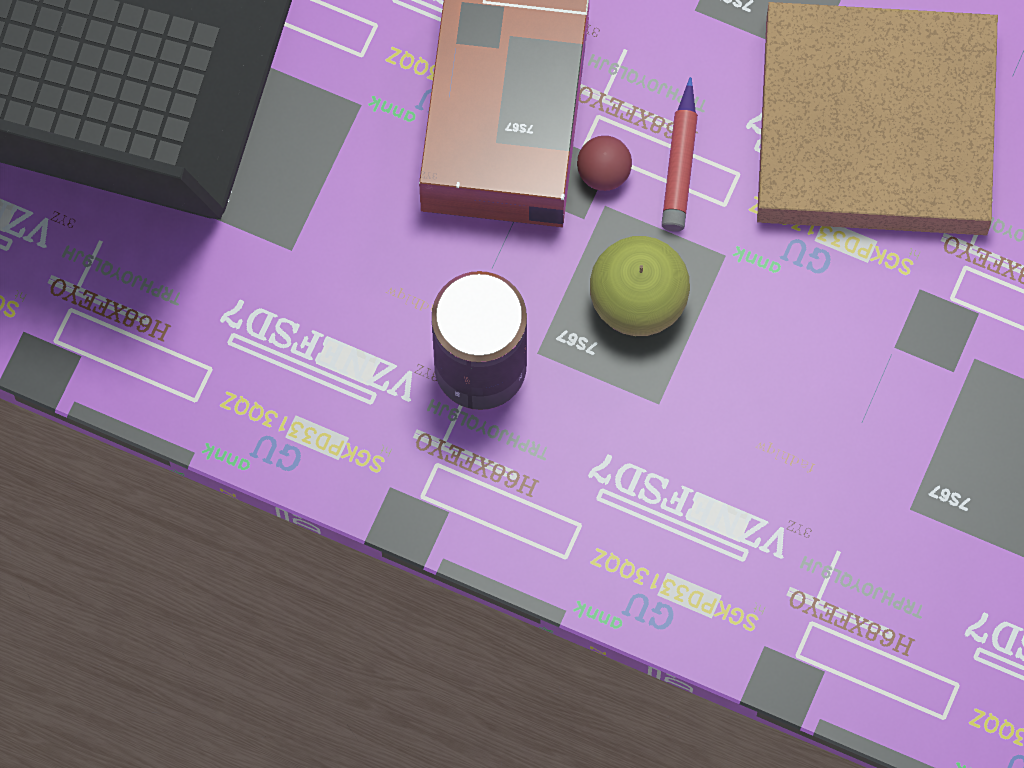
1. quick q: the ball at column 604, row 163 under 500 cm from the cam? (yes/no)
Yes.
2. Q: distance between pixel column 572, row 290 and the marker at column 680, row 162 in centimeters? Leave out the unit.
12
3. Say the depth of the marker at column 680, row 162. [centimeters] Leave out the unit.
324
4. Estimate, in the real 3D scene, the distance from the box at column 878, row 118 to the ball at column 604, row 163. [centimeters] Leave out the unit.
20
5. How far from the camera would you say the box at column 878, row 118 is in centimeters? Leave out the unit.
323
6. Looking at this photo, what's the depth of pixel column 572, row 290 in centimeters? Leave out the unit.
323
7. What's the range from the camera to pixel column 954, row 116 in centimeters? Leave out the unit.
323
